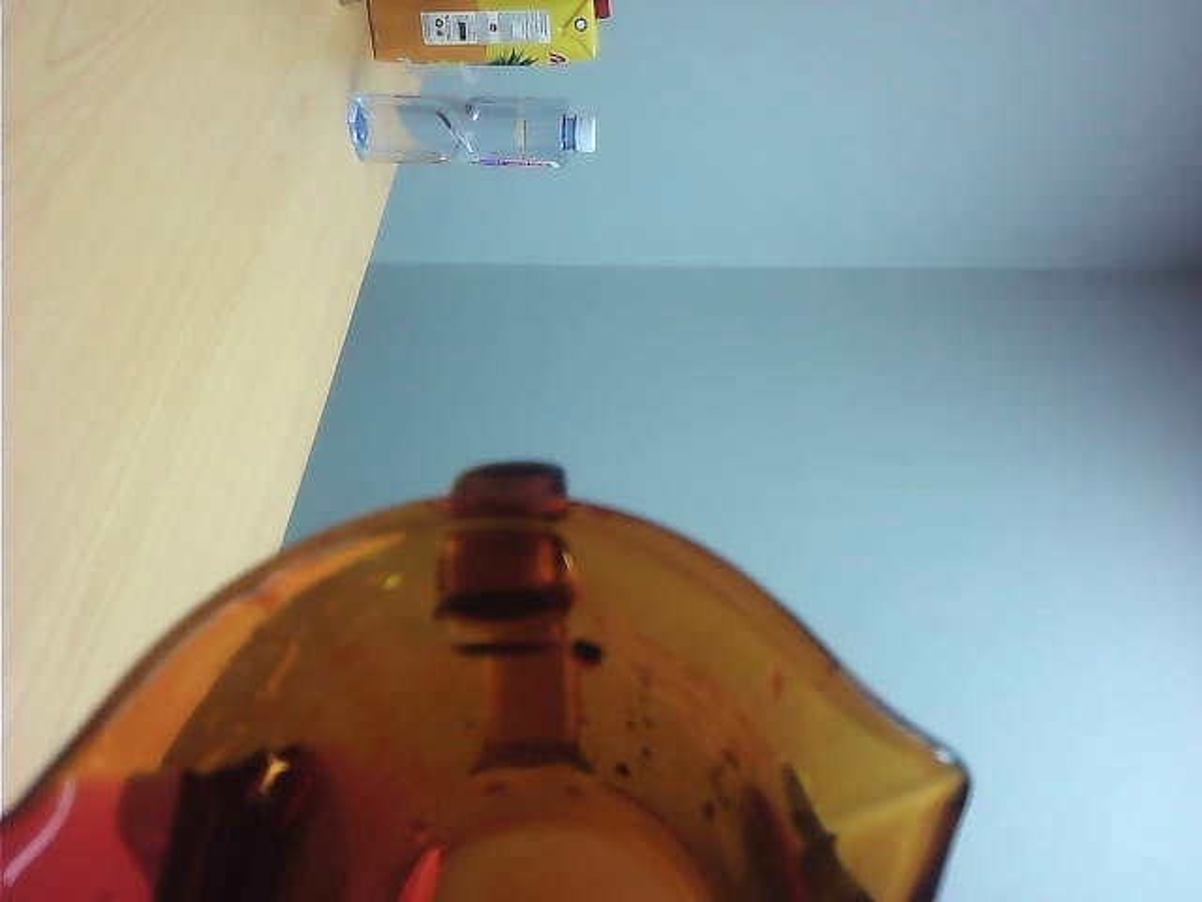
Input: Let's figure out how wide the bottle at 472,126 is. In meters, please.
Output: 0.060 meters
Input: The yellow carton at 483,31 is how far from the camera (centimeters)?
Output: 84.9 centimeters
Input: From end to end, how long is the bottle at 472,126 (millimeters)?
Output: 235 millimeters
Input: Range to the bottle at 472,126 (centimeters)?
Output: 81.6 centimeters
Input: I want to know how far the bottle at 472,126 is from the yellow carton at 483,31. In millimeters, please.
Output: 112 millimeters
